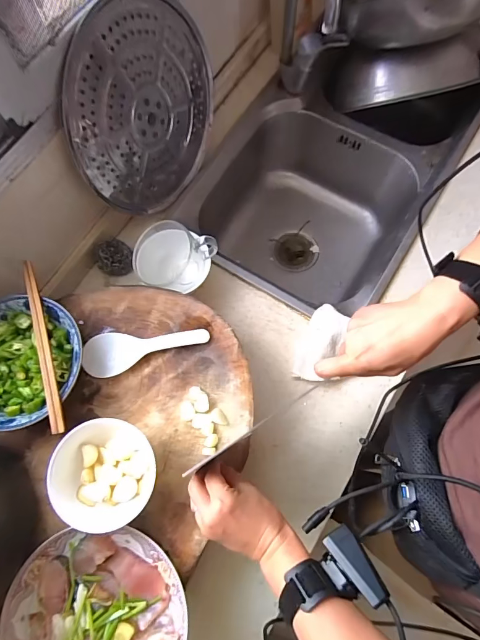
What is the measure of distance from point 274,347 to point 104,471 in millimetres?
315

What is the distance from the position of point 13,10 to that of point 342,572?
0.672 metres

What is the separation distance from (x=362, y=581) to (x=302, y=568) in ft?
0.180

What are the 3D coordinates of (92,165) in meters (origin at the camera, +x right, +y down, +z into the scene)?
(-0.212, -0.217, 0.541)

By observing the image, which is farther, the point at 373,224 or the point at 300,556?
the point at 373,224

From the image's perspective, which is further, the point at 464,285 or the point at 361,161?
the point at 361,161

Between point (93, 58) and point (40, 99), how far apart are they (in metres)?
0.088

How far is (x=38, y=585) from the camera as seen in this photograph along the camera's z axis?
0.390 meters

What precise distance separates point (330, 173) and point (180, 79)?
16.32 inches

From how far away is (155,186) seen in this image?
64.2cm

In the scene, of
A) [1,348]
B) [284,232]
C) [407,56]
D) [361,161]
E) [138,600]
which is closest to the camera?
[138,600]

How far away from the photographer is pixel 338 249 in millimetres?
884

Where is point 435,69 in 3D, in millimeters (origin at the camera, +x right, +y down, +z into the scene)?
(351, -447, 719)

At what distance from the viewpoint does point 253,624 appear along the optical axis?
47.1cm

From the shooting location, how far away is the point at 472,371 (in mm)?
464

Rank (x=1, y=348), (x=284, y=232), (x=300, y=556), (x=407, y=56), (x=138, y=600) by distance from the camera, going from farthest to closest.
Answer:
1. (x=284, y=232)
2. (x=407, y=56)
3. (x=1, y=348)
4. (x=138, y=600)
5. (x=300, y=556)

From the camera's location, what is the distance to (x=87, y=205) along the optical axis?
0.606m

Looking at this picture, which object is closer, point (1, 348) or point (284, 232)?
point (1, 348)

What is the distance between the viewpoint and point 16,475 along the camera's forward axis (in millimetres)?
430

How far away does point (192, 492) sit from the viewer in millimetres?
384

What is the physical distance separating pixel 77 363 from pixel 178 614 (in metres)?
0.315

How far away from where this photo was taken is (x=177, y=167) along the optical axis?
0.675 m

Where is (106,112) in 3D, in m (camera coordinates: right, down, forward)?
(-0.183, -0.279, 0.525)
